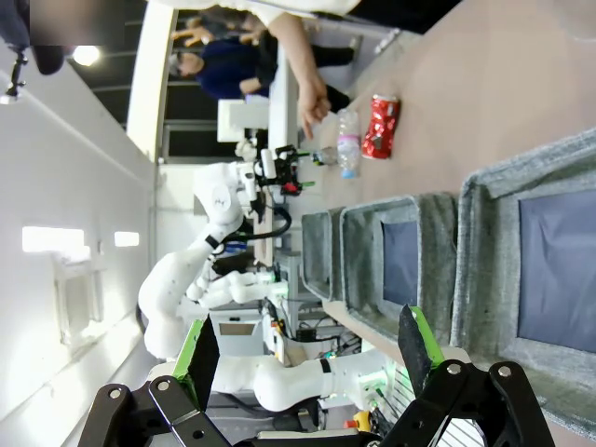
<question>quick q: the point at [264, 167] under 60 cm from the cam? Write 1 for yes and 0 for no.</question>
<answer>0</answer>
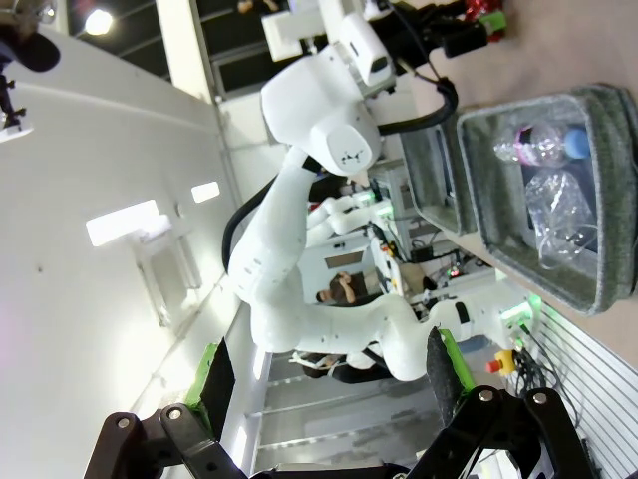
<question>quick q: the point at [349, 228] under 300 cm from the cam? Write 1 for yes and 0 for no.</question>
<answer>1</answer>
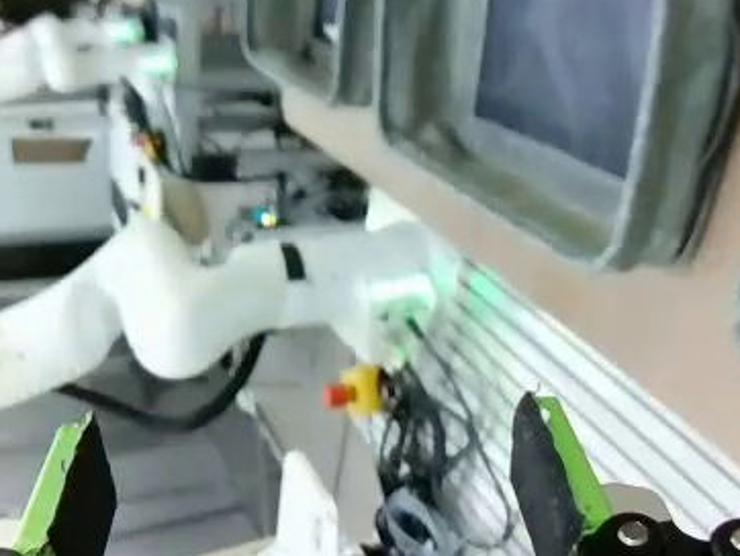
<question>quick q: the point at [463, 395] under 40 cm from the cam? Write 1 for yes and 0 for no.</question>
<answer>0</answer>
